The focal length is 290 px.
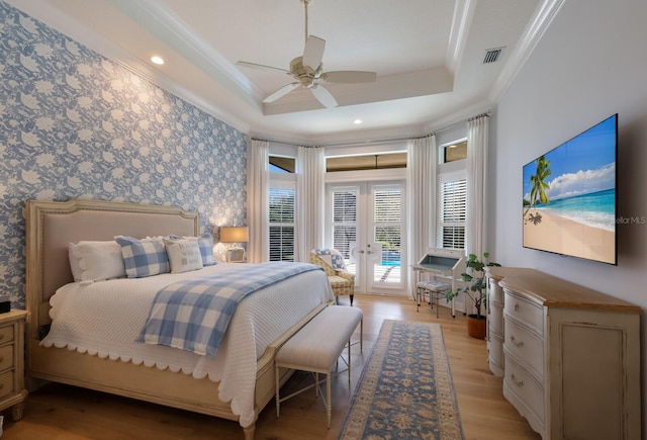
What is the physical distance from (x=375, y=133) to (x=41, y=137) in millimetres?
4575

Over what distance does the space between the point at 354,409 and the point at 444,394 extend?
76 centimetres

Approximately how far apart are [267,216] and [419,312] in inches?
121

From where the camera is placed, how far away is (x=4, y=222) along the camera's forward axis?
219 cm

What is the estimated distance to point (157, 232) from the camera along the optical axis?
3395mm

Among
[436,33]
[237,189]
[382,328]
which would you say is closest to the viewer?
[436,33]

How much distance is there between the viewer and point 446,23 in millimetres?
2965

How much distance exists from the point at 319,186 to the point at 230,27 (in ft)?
10.1

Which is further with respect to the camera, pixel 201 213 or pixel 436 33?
pixel 201 213

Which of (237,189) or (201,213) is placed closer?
(201,213)

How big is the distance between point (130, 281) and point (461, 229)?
14.6 ft

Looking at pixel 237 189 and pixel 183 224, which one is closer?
pixel 183 224

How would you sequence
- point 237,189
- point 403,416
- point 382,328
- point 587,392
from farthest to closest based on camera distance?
point 237,189
point 382,328
point 403,416
point 587,392

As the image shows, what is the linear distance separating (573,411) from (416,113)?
407 cm

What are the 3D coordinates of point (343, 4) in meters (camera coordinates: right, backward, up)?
(0.19, -2.75, 2.04)

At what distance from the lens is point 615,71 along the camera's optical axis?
1646 millimetres

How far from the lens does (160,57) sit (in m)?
3.11

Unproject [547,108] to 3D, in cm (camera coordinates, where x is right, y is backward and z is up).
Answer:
(191, -247, 95)

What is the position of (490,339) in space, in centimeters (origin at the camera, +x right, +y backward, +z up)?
(154, -266, -110)

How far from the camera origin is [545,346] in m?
1.55

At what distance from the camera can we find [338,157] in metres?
5.87

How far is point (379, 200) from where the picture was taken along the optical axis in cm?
562

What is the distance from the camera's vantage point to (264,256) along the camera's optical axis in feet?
17.6
